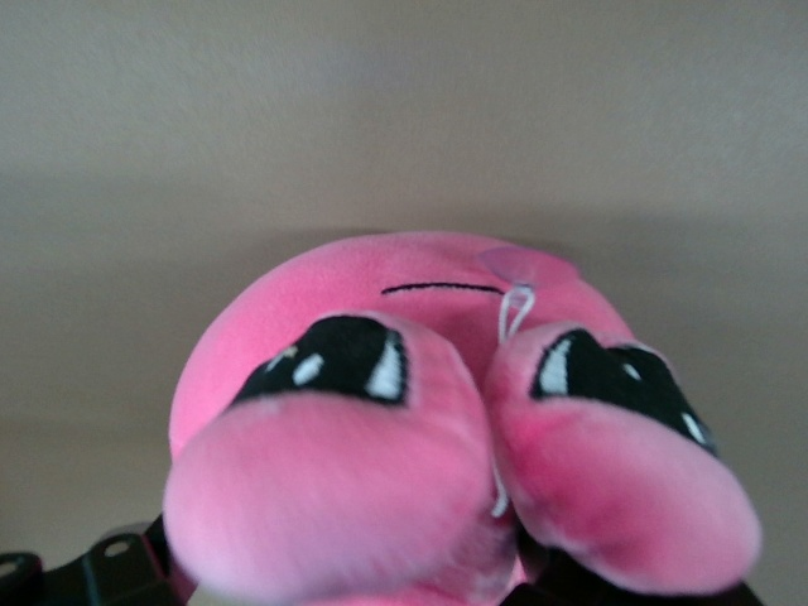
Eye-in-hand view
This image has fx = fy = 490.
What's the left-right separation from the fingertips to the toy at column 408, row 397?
Right: 0.4 inches.

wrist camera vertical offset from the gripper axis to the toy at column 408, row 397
Up: 1.9 inches.

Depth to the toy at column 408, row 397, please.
3.9 inches.

